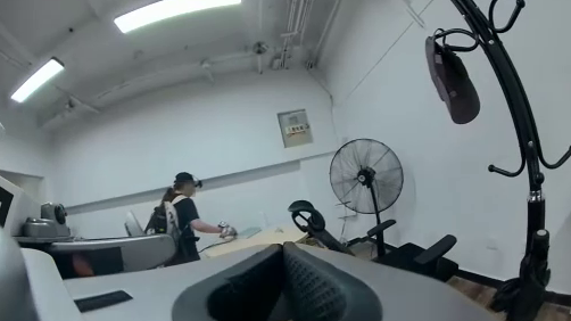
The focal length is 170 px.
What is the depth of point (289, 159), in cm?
259.4
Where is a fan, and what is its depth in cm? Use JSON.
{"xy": [365, 171], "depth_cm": 175.1}
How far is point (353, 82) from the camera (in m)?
2.17
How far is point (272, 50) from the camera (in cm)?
251.8
